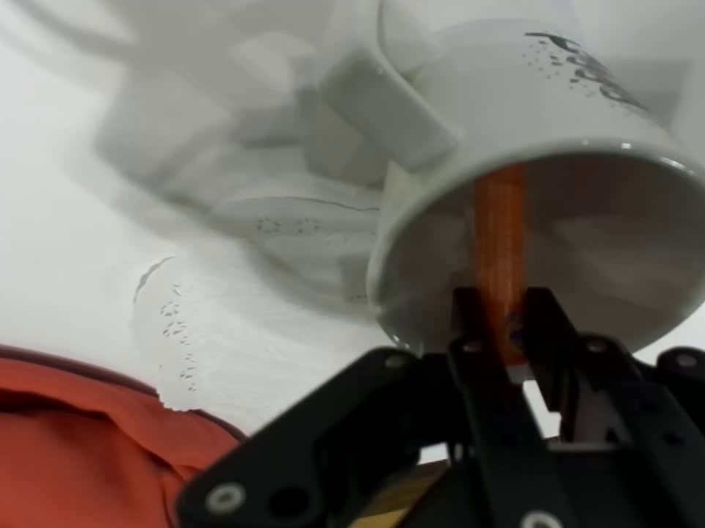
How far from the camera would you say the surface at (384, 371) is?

About 4.5 inches.

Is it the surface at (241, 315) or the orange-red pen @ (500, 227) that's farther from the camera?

The surface at (241, 315) lies farther out.

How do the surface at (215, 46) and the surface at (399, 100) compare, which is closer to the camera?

The surface at (399, 100) is closer to the camera.

